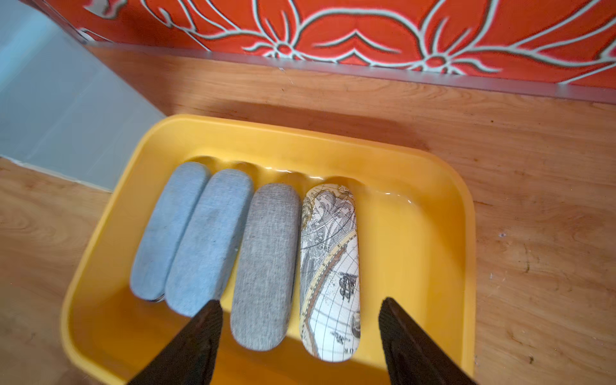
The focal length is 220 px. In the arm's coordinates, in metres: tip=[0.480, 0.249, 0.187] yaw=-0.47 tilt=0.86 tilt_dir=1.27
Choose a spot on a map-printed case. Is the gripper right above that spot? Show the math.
Map-printed case: pixel (329, 266)
Spot straight below the gripper: (327, 295)
Offset right in the image ≈ 0.003 m
Offset up in the image ≈ 0.024 m
Image right, in the arm's axes = (cos(yaw), sin(yaw)) = (cos(-0.47), sin(-0.47)) = (0.892, -0.453)
Image up, in the arm's axes = (-sin(yaw), cos(yaw)) = (0.453, 0.892)
Move = offset right × image right + offset up × image up = 0.003 × (0.892, -0.453) + 0.024 × (0.453, 0.892) = (0.014, 0.020) m
New position = tip + move = (0.480, 0.249) + (0.014, 0.020) = (0.494, 0.269) m
Length of the move = √(0.014² + 0.020²) = 0.024 m
Lined up (within 0.02 m)? 0.024 ≥ 0.02, so no
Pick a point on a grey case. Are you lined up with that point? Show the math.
Grey case: pixel (266, 263)
Spot straight below the gripper: (327, 295)
Offset right in the image ≈ -0.062 m
Offset up in the image ≈ 0.027 m
Image right, in the arm's axes = (cos(yaw), sin(yaw)) = (cos(-0.47), sin(-0.47)) = (0.892, -0.453)
Image up, in the arm's axes = (-sin(yaw), cos(yaw)) = (0.453, 0.892)
Move = offset right × image right + offset up × image up = -0.062 × (0.892, -0.453) + 0.027 × (0.453, 0.892) = (-0.043, 0.052) m
New position = tip + move = (0.480, 0.249) + (-0.043, 0.052) = (0.437, 0.301) m
Length of the move = √((-0.043)² + 0.052²) = 0.067 m
Lined up (within 0.02 m)? 0.067 ≥ 0.02, so no
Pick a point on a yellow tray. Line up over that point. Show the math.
Yellow tray: pixel (300, 132)
Spot straight below the gripper: (327, 295)
Offset right in the image ≈ -0.021 m
Offset up in the image ≈ 0.147 m
Image right, in the arm's axes = (cos(yaw), sin(yaw)) = (cos(-0.47), sin(-0.47)) = (0.892, -0.453)
Image up, in the arm's axes = (-sin(yaw), cos(yaw)) = (0.453, 0.892)
Move = offset right × image right + offset up × image up = -0.021 × (0.892, -0.453) + 0.147 × (0.453, 0.892) = (0.048, 0.141) m
New position = tip + move = (0.480, 0.249) + (0.048, 0.141) = (0.528, 0.390) m
Length of the move = √(0.048² + 0.141²) = 0.149 m
Lined up before moving (within 0.02 m)? 0.149 ≥ 0.02, so no
